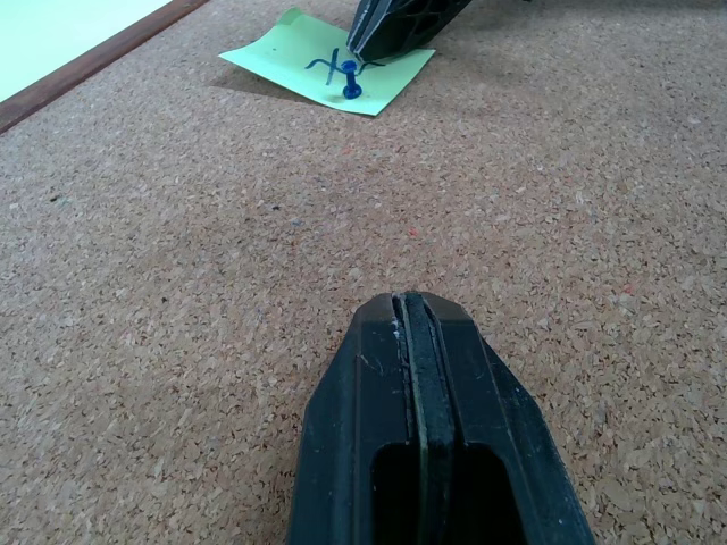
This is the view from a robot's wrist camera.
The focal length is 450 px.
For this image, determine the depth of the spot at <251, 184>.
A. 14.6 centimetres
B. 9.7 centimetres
A
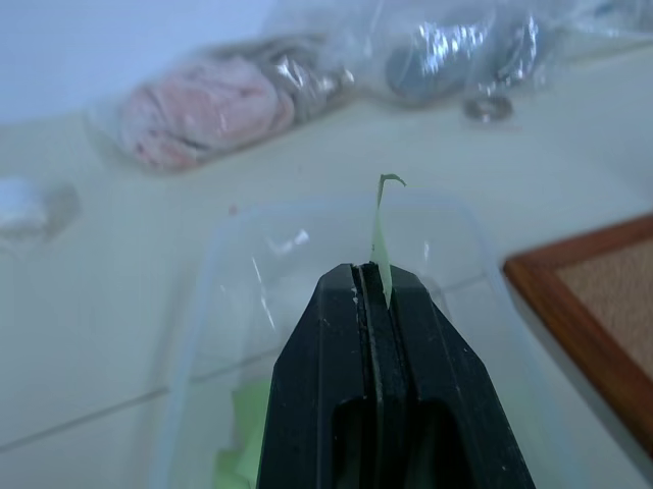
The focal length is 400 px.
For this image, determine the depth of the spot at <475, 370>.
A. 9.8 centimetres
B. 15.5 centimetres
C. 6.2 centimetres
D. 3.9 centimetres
C
